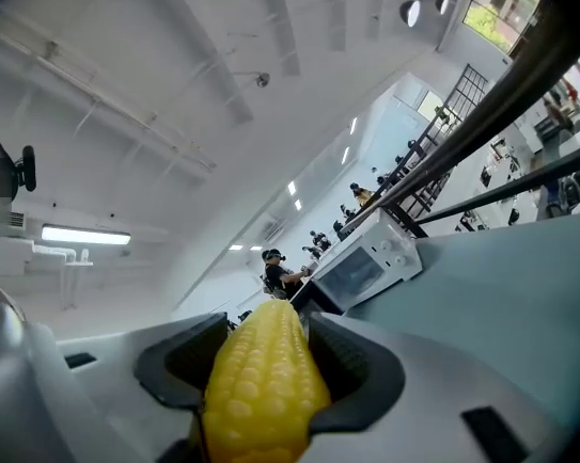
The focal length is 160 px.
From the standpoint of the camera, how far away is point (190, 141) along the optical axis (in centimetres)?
189.3

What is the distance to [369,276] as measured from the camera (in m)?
0.62

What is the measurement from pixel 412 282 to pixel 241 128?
336.5 cm

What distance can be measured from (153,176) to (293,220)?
174.34 inches

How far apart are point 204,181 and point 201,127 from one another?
981 mm

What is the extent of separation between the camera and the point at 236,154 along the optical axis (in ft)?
8.64

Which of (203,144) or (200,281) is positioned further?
(200,281)

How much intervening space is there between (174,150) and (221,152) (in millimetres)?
1014

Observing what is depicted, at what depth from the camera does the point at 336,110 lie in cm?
252.3

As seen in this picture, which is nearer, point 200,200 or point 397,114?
point 200,200

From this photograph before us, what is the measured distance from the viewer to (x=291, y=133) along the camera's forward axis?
2.56 metres

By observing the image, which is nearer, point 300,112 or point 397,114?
point 300,112

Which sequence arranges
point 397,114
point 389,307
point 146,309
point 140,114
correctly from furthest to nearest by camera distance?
point 397,114
point 146,309
point 140,114
point 389,307

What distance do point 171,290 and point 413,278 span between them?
144.18 inches

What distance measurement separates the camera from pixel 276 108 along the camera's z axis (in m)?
2.65

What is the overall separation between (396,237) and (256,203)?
2243 mm

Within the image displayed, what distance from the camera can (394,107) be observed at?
3714 millimetres

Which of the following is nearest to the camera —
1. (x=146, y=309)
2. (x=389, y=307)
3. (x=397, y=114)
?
(x=389, y=307)

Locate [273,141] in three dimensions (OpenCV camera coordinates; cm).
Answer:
(-25.1, -157.0, 258.0)

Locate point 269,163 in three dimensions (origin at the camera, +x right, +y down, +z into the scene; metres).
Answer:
(-0.321, -1.128, 2.544)

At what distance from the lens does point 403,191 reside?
0.65 metres

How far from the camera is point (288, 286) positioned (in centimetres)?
206.9

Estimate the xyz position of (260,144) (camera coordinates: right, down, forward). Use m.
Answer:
(-0.499, -1.536, 2.600)
